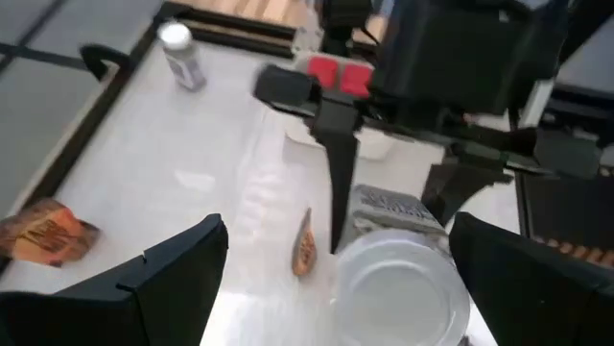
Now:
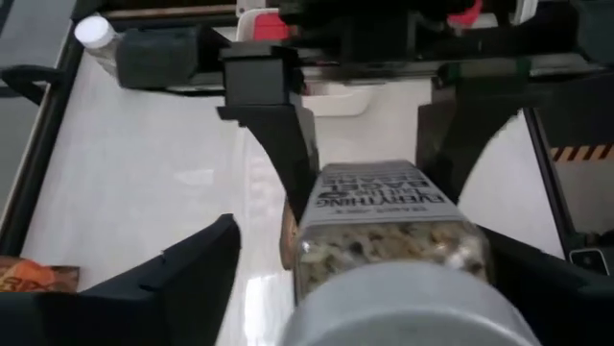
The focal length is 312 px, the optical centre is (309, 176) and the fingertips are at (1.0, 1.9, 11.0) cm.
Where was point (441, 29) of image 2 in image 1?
[458, 121]
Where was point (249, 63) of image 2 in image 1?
[338, 106]
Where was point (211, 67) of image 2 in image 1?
[312, 100]
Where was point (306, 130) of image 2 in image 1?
[356, 156]
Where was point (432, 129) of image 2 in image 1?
[437, 180]
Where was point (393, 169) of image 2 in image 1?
[406, 198]
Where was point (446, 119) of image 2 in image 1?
[448, 176]
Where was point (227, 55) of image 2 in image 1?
[326, 96]
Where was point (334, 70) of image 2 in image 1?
[383, 124]
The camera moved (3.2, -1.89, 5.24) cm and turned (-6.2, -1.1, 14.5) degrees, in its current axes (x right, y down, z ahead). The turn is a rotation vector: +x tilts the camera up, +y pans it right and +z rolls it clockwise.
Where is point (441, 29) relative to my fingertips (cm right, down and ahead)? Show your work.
Same point in image 1: (458, 121)
Lens distortion: too large to triangulate
Depth ≈ 10.8 cm
Right of the camera = (x − centre x) × depth / focal length = (441 − 309) × 10.8 / 312 = 4.6 cm
Down from the camera = (y − centre y) × depth / focal length = (29 − 176) × 10.8 / 312 = -5.1 cm
From the fingertips = (right, down, depth) − fingertips = (4.6, -5.1, 10.8) − (1.0, 1.9, 11.0) = (3.6, -7.0, -0.2) cm
Would the fingertips close on that exact spot? no
